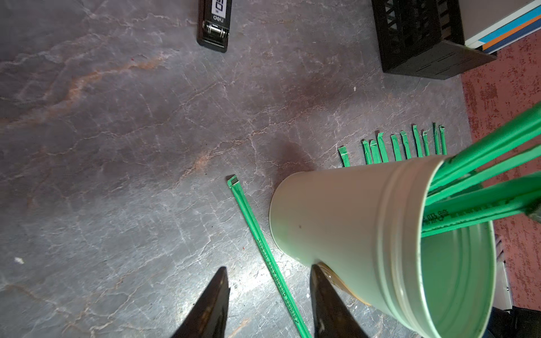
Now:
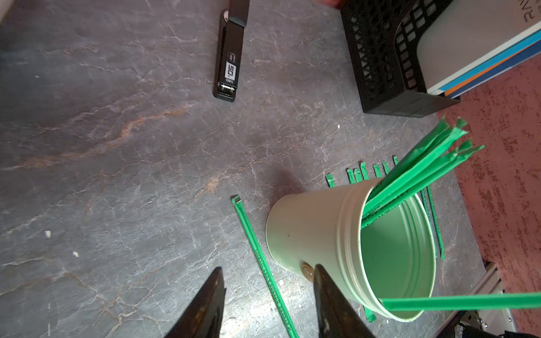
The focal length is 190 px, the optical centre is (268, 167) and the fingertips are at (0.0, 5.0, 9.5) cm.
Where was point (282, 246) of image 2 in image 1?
[291, 238]
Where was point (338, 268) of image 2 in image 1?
[375, 278]
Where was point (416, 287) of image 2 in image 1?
[466, 293]
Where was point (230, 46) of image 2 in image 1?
out of view
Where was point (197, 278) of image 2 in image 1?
[188, 277]
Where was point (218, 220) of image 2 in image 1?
[211, 206]
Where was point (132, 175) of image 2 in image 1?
[90, 153]
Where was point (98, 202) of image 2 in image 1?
[44, 191]
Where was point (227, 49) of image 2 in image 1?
out of view
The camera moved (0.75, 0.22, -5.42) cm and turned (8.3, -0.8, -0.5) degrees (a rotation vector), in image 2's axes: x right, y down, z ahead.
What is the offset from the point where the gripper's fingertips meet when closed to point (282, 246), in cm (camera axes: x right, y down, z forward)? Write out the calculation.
In image 1: (291, 238)
Lens distortion: small
Without the rotation = (291, 238) rotated by (-8.3, 0.8, 0.5) degrees = (295, 272)
Shift in y = 272 − 246 = 26 px
Pixels from centre = 272 − 167 = 105 px
Depth = (focal length × move down − pixels from centre × move ahead) ÷ shift = (190 × 0.22 − 105 × (-5.42)) ÷ 26 = (41.8 − (-569.1)) ÷ 26 = 610.9 ÷ 26 = 23.5 cm
Right of the camera ≈ 1.8 cm
Down from the camera ≈ 9.2 cm
Offset = (right, down, depth) − fingertips = (1.8, 9.2, 23.5) − (0.0, 5.0, 9.5) = (1.8, 4.2, 14.0) cm
Is that point where the fingertips would close? no
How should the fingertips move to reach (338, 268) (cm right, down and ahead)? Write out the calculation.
In image 1: (375, 278)
Lens distortion: small
Without the rotation = (375, 278) rotated by (-8.3, 0.8, 0.5) degrees = (389, 321)
Shift in y = 321 − 268 = 53 px
Pixels from centre = 321 − 167 = 154 px
Depth = (focal length × move down − pixels from centre × move ahead) ÷ shift = (190 × 0.22 − 154 × (-5.42)) ÷ 53 = (41.8 − (-834.68)) ÷ 53 = 876.48 ÷ 53 = 16.5 cm
Right of the camera ≈ 6.1 cm
Down from the camera ≈ 8.2 cm
Offset = (right, down, depth) − fingertips = (6.1, 8.2, 16.5) − (0.0, 5.0, 9.5) = (6.1, 3.2, 7.0) cm
Is that point where the fingertips would close? no
